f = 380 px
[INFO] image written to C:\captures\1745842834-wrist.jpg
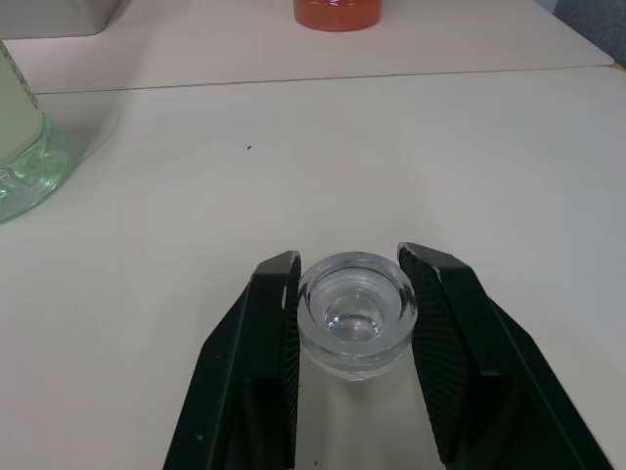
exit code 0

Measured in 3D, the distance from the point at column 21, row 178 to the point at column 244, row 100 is eleven centimetres.
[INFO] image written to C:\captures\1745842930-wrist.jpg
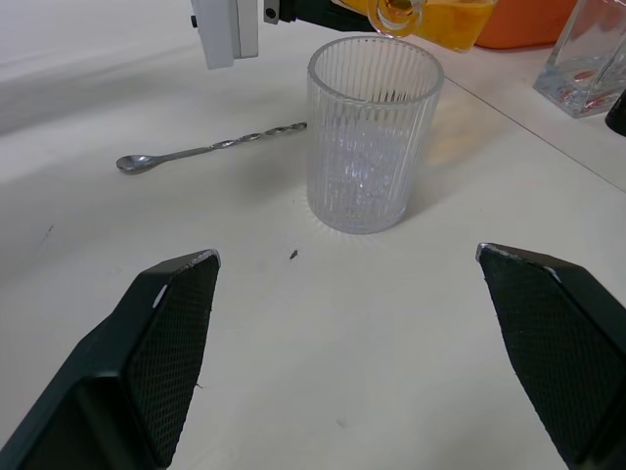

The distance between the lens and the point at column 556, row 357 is seven centimetres.
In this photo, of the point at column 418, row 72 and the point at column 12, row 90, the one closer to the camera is the point at column 418, row 72.
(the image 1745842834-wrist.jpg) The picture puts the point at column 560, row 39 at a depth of twenty-seven centimetres.
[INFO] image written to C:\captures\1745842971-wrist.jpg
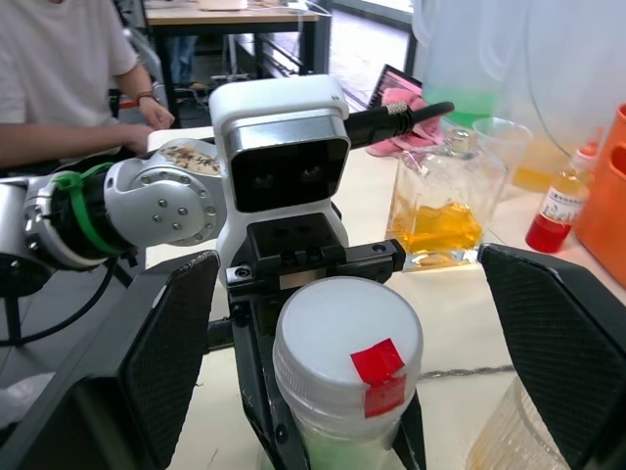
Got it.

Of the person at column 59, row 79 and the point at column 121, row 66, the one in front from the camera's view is the person at column 59, row 79.
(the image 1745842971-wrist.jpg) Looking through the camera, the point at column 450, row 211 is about thirty-seven centimetres away.
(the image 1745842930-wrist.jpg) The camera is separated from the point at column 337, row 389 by eighteen centimetres.
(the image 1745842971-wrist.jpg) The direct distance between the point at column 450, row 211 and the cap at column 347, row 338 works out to thirty centimetres.
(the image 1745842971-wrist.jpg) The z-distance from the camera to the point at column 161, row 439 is seven centimetres.
